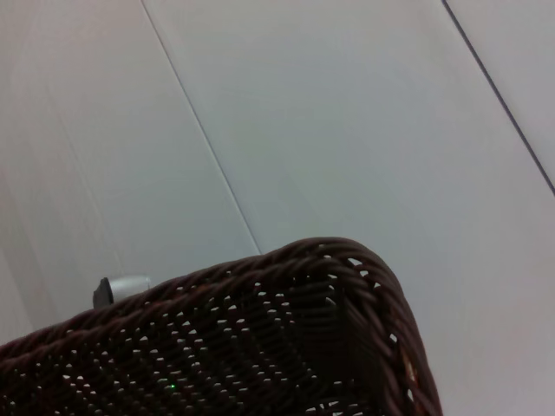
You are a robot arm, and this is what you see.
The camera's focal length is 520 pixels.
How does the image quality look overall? A bit soft and grainy
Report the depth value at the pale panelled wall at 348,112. 61.7 cm
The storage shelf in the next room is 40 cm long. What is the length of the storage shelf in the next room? 40 cm
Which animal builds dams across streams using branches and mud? The beaver
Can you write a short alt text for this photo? A dark brown woven wicker item with a braided rim in front of pale panels, seen at a tilt.
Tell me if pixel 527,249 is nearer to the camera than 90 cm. yes
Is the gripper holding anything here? No gripper fingers can be seen, so the photo doesn't show it holding anything.
